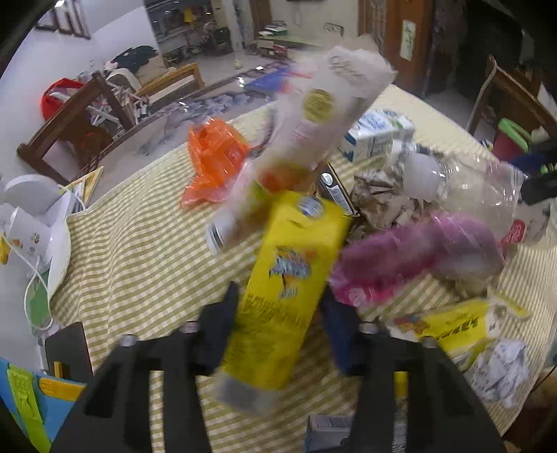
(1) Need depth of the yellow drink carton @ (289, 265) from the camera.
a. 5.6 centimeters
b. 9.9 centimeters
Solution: b.
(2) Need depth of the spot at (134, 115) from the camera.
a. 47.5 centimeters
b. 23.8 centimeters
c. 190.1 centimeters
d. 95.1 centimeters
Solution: d.
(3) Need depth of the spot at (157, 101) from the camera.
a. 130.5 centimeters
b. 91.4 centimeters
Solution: a.
